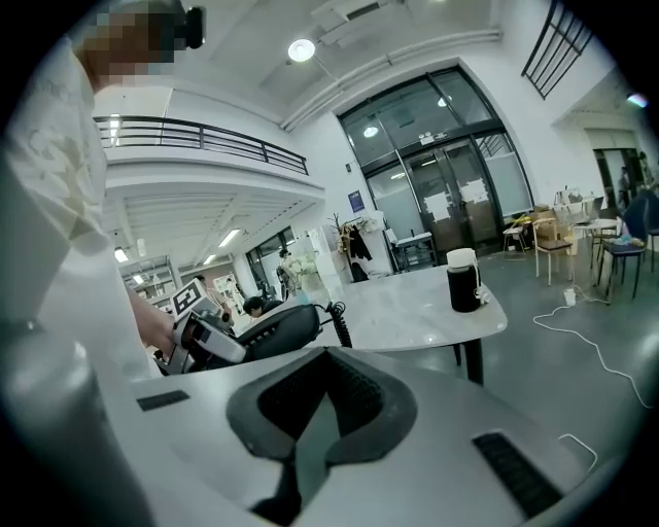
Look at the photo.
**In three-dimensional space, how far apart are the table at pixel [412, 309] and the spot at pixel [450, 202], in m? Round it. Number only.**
3.5

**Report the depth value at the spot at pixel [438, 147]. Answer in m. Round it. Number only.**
2.4

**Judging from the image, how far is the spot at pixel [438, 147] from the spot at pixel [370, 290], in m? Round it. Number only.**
3.8

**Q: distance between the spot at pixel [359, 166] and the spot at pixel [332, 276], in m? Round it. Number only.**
2.7

